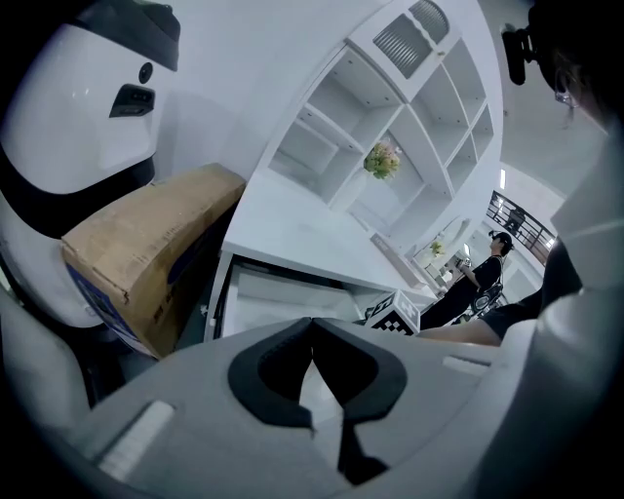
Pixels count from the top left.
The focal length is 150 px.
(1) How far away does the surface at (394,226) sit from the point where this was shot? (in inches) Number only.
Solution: 41.8
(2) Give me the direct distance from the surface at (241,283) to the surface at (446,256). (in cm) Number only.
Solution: 264.0
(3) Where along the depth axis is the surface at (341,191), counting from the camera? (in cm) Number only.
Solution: 55.8
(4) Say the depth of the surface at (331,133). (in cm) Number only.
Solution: 46.1
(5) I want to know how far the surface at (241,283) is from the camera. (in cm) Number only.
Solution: 29.4
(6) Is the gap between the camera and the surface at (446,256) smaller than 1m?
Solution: no
